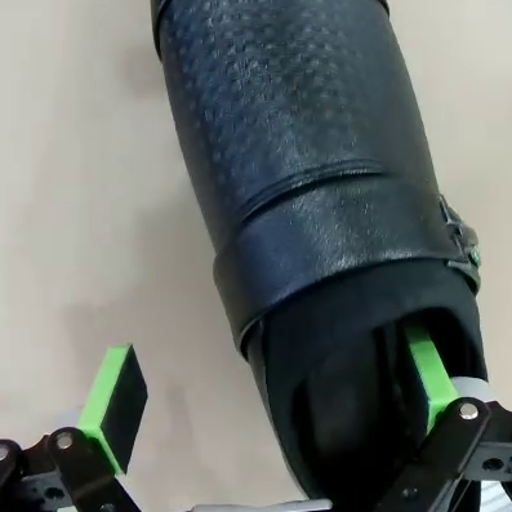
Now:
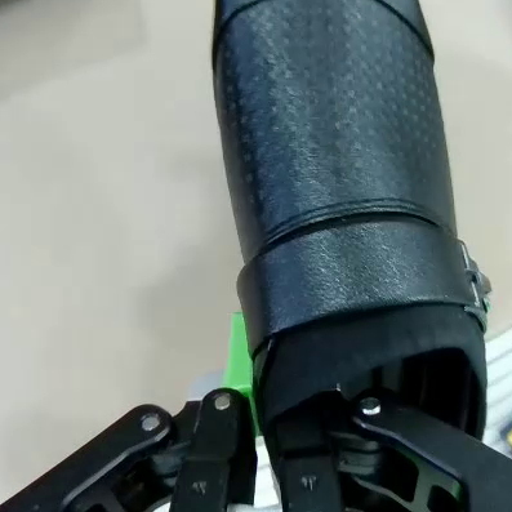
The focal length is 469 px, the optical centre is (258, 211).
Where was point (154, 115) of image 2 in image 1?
hidden
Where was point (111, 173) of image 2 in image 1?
[136, 131]
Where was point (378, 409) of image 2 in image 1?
on the gripper
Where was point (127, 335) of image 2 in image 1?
hidden
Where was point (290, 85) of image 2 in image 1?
moved
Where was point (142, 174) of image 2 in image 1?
hidden
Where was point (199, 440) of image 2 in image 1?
on the gripper
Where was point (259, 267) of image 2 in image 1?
on the gripper
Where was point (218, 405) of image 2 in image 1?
on the gripper
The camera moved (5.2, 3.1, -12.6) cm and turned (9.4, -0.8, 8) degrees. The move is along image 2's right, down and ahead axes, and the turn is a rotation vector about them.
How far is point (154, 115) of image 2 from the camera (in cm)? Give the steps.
Match in image 1: hidden, so can't triangulate
Depth ~ 30.7 cm
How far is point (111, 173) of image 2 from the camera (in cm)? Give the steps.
Match in image 1: (136, 131)
Lens distortion: too large to triangulate
Depth ~ 30.5 cm
